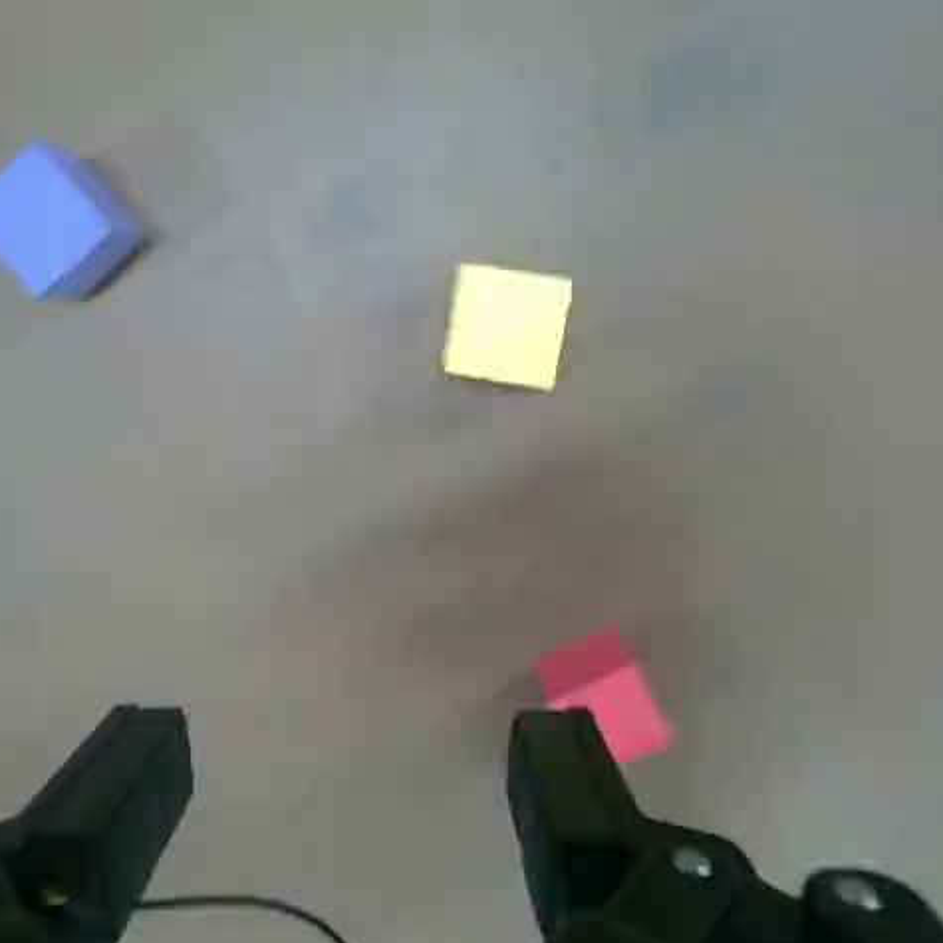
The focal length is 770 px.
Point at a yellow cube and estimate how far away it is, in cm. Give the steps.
Position in the image: (505, 338)
Edges: (497, 382), (517, 271)
Apparent span = √((517 − 497)² + (382 − 271)²) = 113 px
Actual span ≈ 6.1 cm
Depth = focal length × actual span / apparent span = 770 × 6.1 / 113 = 41.6 cm
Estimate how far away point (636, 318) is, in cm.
47.9
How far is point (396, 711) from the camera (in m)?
0.544
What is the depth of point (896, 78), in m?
0.444
